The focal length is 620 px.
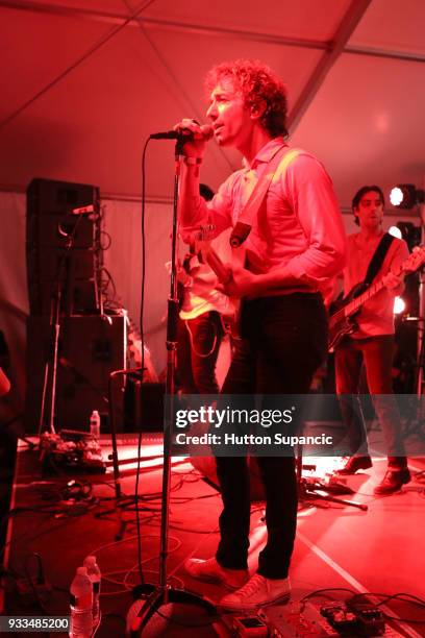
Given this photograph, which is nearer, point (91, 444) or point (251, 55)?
point (91, 444)

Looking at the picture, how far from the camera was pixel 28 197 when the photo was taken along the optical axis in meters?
5.94

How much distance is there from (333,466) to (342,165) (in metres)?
3.54

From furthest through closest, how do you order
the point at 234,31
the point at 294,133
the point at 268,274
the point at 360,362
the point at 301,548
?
the point at 294,133, the point at 234,31, the point at 360,362, the point at 301,548, the point at 268,274

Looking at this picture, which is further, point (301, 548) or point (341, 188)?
point (341, 188)

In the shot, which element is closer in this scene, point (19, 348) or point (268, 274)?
point (268, 274)

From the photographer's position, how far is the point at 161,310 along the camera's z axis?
7.11 metres

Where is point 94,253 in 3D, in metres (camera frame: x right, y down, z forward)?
(-1.10, -0.61, 5.78)

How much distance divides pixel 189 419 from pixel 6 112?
328 cm

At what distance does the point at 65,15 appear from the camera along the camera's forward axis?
4.58 metres

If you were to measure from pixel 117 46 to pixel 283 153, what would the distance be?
137 inches

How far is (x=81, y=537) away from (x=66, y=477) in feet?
3.93

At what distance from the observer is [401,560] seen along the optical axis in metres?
2.47

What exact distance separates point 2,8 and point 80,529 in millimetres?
3729

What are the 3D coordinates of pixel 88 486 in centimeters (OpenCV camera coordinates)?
(-72, 97, 360)

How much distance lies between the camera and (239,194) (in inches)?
86.4

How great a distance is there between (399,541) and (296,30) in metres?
3.85

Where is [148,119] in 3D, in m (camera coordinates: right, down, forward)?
(-0.60, -1.85, 5.76)

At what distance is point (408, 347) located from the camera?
22.8ft

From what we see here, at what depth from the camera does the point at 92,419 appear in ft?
15.2

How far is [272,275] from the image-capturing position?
6.26ft

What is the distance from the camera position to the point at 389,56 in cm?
495

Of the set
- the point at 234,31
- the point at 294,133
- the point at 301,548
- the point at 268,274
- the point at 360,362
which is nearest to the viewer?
the point at 268,274
